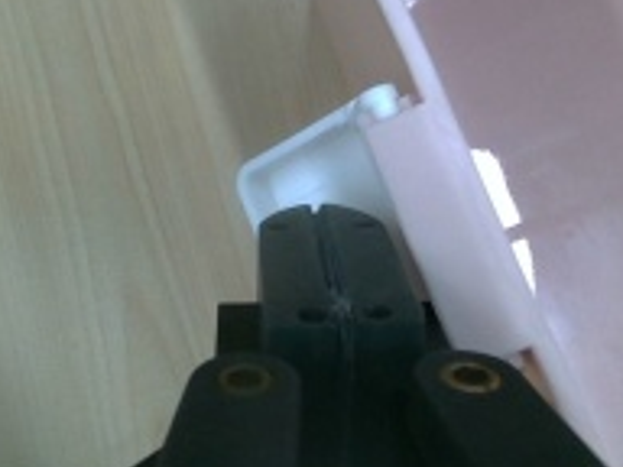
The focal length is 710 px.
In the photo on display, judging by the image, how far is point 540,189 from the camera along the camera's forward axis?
0.211m

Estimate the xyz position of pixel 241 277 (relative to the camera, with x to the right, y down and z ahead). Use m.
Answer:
(-0.022, 0.013, 0.217)

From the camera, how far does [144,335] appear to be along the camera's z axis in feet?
0.714

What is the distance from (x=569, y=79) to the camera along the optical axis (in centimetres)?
21.2

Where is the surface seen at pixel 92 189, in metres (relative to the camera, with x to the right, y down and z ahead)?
(-0.071, -0.014, 0.223)

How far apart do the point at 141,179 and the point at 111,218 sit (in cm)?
1.6

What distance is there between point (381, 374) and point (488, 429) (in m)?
0.018

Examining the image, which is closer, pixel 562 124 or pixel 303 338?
pixel 303 338

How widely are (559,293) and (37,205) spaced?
16.3 cm

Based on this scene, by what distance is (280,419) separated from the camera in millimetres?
65

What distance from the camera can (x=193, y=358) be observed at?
21.6cm

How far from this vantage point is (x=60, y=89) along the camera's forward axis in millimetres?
226

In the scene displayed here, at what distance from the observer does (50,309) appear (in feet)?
0.723

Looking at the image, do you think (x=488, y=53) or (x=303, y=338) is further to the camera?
(x=488, y=53)

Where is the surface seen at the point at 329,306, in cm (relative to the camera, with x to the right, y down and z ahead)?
(0.2, 0.9, 8.4)

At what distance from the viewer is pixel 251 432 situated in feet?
0.208

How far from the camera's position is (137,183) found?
8.73 inches

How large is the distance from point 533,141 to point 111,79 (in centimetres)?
13.2

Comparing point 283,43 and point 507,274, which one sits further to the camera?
point 283,43

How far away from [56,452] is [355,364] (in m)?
0.169
